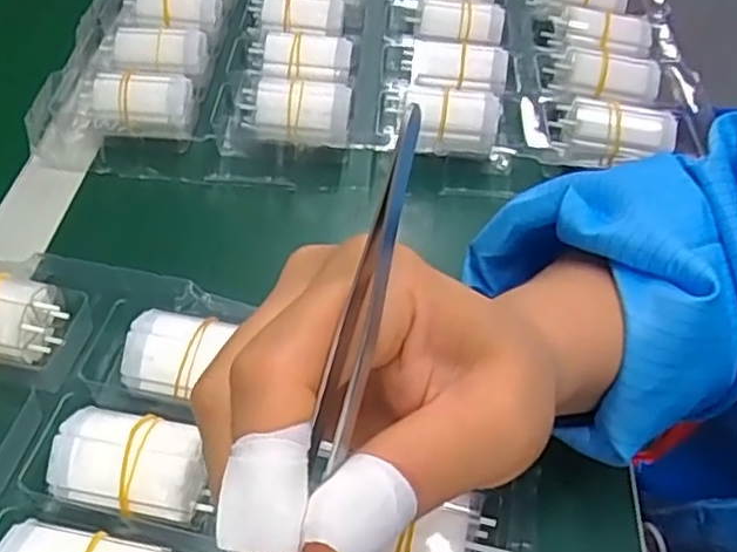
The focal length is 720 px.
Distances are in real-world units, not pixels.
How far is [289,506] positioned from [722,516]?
0.230 m

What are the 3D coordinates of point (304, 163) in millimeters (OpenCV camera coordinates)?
(-40, -68, 437)

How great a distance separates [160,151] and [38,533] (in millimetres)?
249

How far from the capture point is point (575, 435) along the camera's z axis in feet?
0.921

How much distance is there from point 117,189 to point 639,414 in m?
0.316

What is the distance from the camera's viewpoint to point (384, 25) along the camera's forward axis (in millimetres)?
544

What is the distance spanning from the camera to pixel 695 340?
245 mm

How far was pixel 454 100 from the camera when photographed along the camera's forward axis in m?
0.430

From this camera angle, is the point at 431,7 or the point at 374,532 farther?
the point at 431,7

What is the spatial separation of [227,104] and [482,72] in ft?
0.534

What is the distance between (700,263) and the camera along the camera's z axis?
24.9 cm

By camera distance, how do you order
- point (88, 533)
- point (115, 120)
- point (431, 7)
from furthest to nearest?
1. point (431, 7)
2. point (115, 120)
3. point (88, 533)

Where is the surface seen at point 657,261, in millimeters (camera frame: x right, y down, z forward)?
(98, -4, 256)

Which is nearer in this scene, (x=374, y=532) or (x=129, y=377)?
(x=374, y=532)

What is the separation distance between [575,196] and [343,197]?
6.74 inches

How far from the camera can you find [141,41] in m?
0.463

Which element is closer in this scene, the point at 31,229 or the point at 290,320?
the point at 290,320

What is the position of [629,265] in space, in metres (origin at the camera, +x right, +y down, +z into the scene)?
(0.091, -0.003, 0.265)

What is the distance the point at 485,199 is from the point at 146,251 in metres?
0.215

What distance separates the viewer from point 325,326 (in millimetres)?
154

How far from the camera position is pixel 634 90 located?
1.524ft

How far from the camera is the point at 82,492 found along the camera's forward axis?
26.0cm

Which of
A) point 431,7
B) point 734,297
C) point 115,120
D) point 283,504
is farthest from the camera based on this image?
point 431,7
